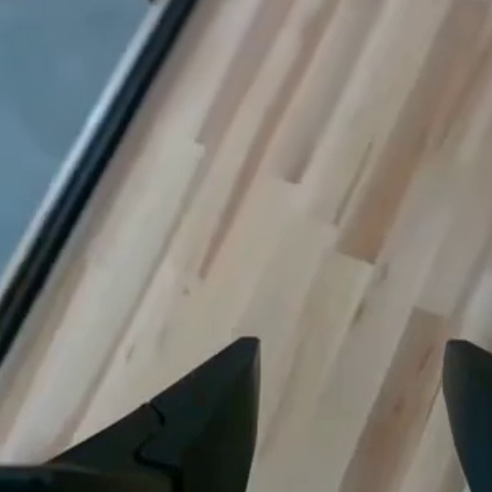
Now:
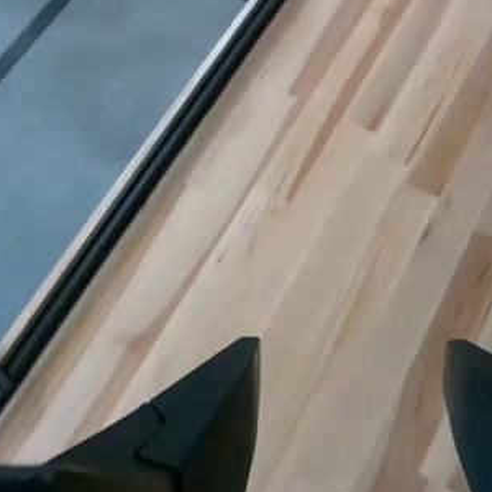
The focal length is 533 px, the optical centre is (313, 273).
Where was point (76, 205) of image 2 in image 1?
[33, 205]
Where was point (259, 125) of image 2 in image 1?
[165, 183]
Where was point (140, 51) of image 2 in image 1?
[84, 24]
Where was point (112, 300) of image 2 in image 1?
[13, 410]
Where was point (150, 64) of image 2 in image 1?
[96, 39]
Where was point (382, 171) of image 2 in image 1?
[308, 234]
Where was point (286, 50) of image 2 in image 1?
[192, 82]
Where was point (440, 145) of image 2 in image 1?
[374, 196]
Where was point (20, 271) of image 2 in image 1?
out of view
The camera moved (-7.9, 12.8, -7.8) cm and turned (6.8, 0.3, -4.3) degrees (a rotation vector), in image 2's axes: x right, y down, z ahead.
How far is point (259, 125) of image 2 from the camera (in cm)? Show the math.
Match in image 1: (165, 183)
Lens distortion: small
Corrected for the turn = (165, 183) rotated by (-6.8, -0.3, 4.3) degrees = (169, 236)
Shift in y = 236 - 125 = 111 px
Pixels from centre = 236 - 273 = -37 px
Depth = (focal length * move down - pixels from centre * move ahead) / shift = (533 * 12.8 - (-37) * (-7.8)) / 111 = (6822.4 - 288.6) / 111 = 6533.8 / 111 = 58.9 cm
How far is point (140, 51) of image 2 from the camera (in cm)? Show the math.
Match in image 1: (84, 24)
Lens distortion: small
Corrected for the turn = (84, 24) rotated by (-6.8, -0.3, 4.3) degrees = (108, 81)
Shift in x = 108 - 140 = -32 px
Pixels from centre = 108 - 313 = -205 px
Depth = (focal length * move right - pixels from centre * move ahead) / shift = (533 * (-7.9) - (-205) * (-7.8)) / (-32) = (-4210.7 - 1599) / (-32) = -5809.7 / (-32) = 181.6 cm
